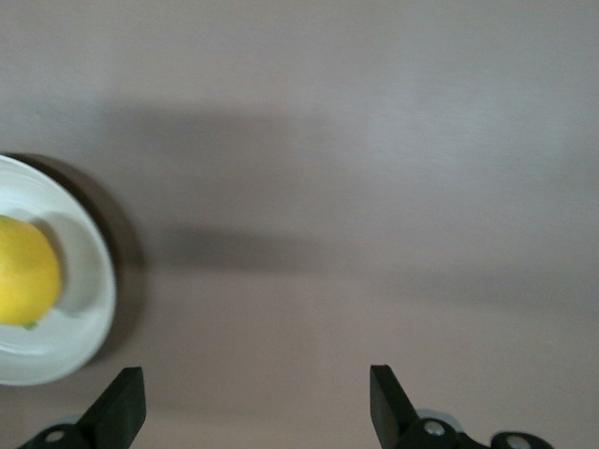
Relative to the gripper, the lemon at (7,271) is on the left.
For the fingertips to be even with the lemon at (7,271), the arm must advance 10.9 cm.
